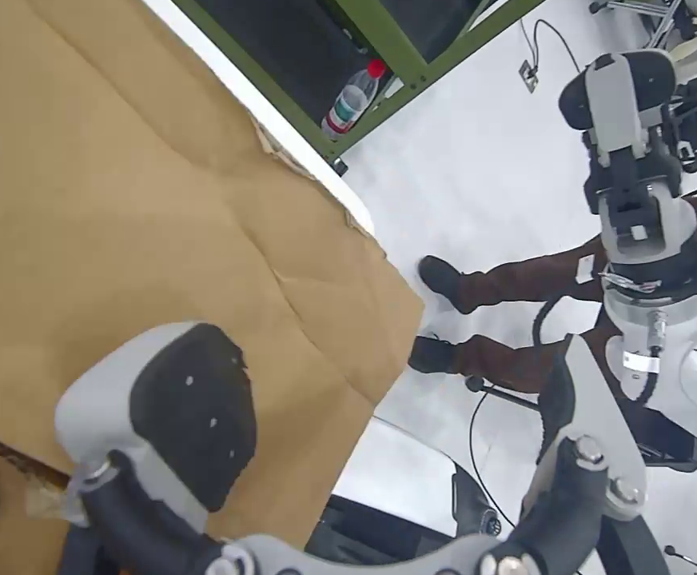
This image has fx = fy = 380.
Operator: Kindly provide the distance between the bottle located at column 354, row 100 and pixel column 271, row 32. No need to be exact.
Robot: 26 centimetres.
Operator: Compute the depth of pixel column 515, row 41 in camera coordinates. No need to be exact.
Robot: 170 centimetres.
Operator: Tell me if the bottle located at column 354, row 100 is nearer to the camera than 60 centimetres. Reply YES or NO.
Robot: NO.
